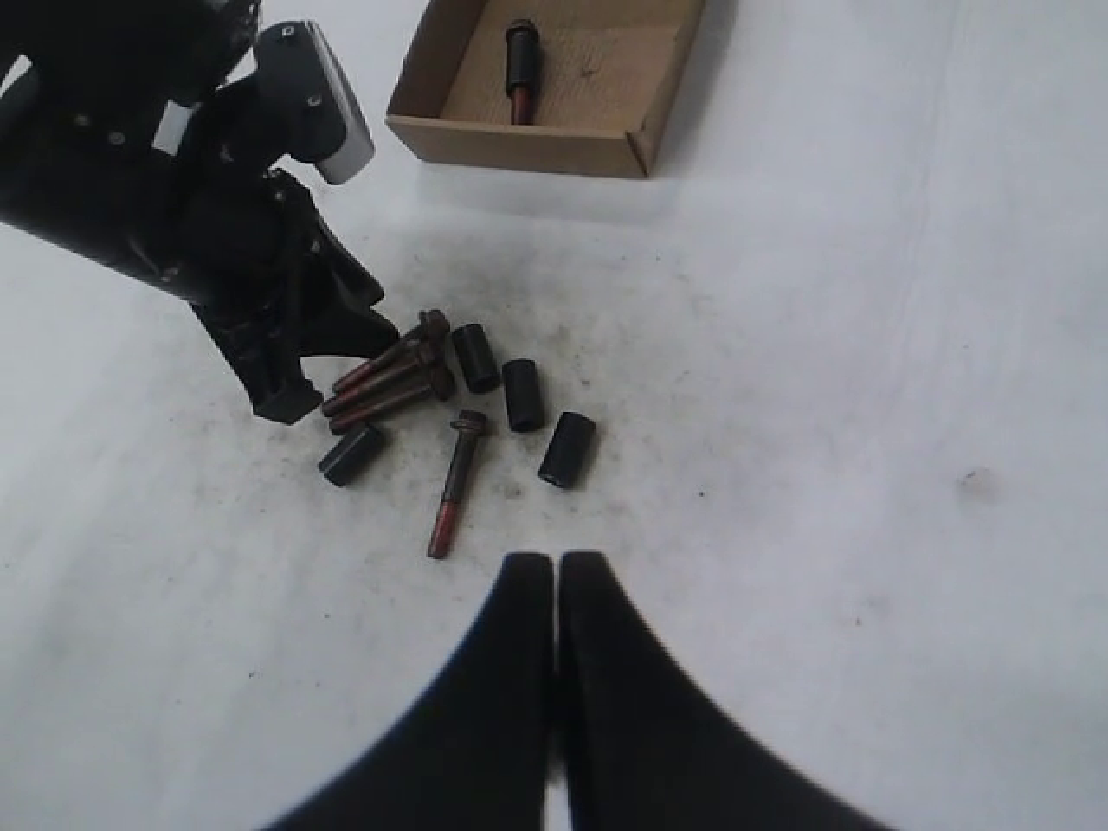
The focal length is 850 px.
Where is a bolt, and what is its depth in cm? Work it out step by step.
Position in the image: (471, 425)
Opposite edges: (431, 556), (473, 411)
Span in pixels = sqrt((473 - 431)**2 + (556 - 411)**2) = 151 px
Real span ~ 7.3 cm
Depth = focal length * real span / span in pixels = 850 * 7.3 / 151 = 41.1 cm
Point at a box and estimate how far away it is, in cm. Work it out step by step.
Position in the image: (613, 52)
Opposite edges: (395, 89), (676, 89)
Span in pixels = 676 - 395 = 281 px
Real span ~ 16.5 cm
Depth = focal length * real span / span in pixels = 850 * 16.5 / 281 = 49.9 cm
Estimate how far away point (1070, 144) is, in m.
0.392
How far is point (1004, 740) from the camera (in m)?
0.313
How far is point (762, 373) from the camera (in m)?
0.399
